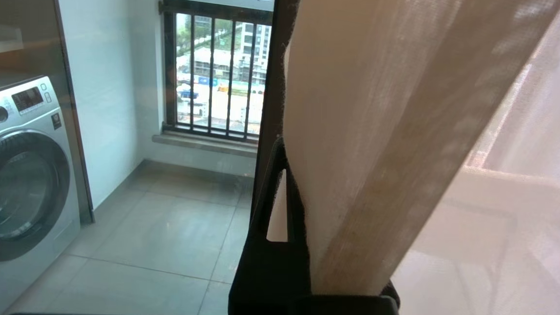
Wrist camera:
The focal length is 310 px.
Query: Depth estimate for the spot at pixel (232, 73), please.
Result: Somewhere near 2.07 m.
Query: I'd like to know the distance between the spot at pixel (218, 301) and the spot at pixel (232, 73).
Result: ~1.37 m
Query: How far back from the lens is the spot at pixel (218, 301)?
Result: The camera is 1.43 m from the spot at pixel (218, 301).
Query: Tell me whether the spot at pixel (159, 167) is closer to the camera than the spot at pixel (191, 211). Yes or no?
Result: No
Query: Please report the distance between the lens and the spot at pixel (172, 49).
Result: That's 2.01 m.
Query: what's the real distance the spot at pixel (191, 211) to the spot at pixel (159, 167)
Result: Somewhere around 0.54 m.
